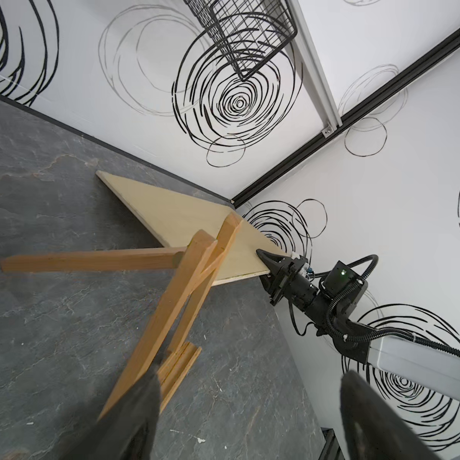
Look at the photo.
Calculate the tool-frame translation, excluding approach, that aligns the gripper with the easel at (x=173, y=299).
The gripper should go 5.8 cm left and 4.0 cm down.
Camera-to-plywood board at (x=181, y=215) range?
Estimated at 47.6 cm.
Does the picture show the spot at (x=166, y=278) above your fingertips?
Yes.
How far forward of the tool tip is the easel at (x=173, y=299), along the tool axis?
8.8 cm.
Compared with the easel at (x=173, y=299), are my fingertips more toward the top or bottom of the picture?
The fingertips are nearer the bottom of the picture than the easel at (x=173, y=299).
